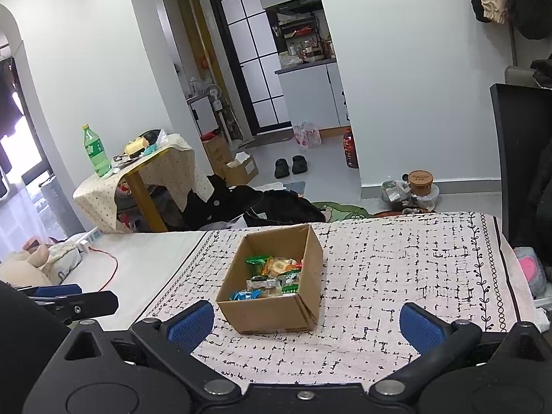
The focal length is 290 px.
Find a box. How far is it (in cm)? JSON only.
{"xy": [296, 313], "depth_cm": 46.7}
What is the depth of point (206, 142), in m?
2.08
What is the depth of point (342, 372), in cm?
37.8
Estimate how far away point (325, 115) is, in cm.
265.1
